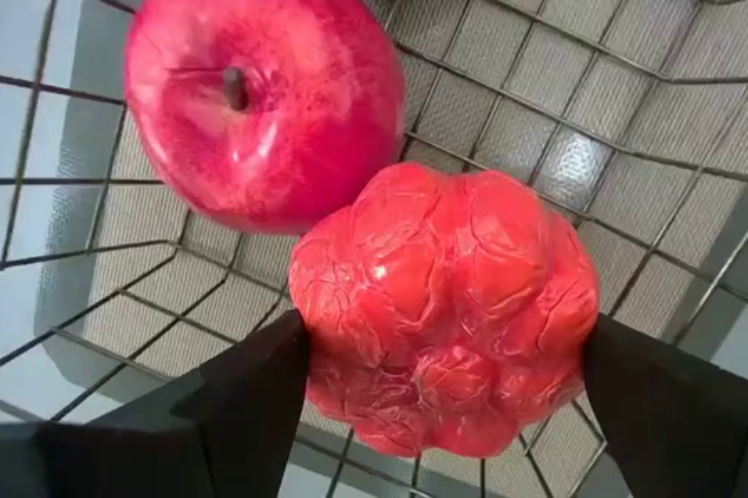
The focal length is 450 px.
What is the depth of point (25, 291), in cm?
21.0
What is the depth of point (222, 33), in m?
0.105
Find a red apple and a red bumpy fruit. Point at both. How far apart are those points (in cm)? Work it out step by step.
Red apple: pixel (263, 112), depth: about 10.9 cm
Red bumpy fruit: pixel (441, 332), depth: about 9.2 cm
Gap across the image: about 6.6 cm
Depth gap = 10.9 - 9.2 = 1.7 cm
Straight-line distance = sqrt(gap across the image^2 + depth gap^2) = sqrt(6.6^2 + 1.7^2) = 6.8 cm
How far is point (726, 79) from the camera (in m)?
0.156
